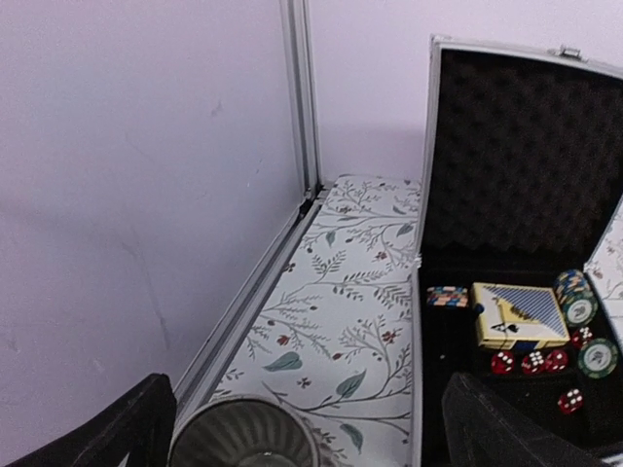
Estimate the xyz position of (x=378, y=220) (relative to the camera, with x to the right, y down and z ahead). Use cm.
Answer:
(9.3, -1.1, 43.8)

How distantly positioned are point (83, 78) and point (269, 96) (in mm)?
272

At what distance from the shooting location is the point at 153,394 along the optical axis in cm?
8.1

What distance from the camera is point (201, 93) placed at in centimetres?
29.1

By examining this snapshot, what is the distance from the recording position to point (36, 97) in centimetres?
14.3

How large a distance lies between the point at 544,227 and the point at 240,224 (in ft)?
1.100

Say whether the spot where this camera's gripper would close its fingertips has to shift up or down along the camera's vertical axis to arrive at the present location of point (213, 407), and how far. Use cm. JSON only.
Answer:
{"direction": "down", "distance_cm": 5.1}

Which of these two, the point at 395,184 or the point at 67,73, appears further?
the point at 395,184

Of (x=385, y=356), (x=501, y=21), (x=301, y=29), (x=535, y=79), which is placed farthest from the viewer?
(x=301, y=29)

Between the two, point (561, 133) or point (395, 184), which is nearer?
point (561, 133)

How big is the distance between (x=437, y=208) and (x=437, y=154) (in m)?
0.057

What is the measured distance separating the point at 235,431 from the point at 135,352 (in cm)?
13.1

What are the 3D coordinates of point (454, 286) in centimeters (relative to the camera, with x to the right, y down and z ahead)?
(13.4, 5.3, 28.3)

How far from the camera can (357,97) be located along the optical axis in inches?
18.46

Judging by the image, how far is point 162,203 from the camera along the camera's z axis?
0.267 m

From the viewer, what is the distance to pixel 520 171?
0.237 meters

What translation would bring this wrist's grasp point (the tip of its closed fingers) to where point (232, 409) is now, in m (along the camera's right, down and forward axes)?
(-0.045, 0.052, 0.076)

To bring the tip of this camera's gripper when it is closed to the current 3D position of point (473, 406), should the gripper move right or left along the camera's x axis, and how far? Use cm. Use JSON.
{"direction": "right", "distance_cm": 4.5}

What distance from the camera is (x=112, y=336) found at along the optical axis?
22.3 cm

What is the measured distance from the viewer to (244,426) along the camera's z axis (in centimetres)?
17.1

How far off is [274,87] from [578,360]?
0.474 metres

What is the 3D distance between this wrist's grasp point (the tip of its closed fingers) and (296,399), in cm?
17.2

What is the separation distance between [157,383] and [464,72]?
0.241 m

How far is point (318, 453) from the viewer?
14.1 centimetres

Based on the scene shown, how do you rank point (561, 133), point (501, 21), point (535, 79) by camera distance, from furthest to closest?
point (501, 21) > point (561, 133) > point (535, 79)

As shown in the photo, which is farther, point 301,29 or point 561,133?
point 301,29

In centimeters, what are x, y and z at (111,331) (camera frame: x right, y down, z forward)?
(-15.6, 8.1, 22.2)
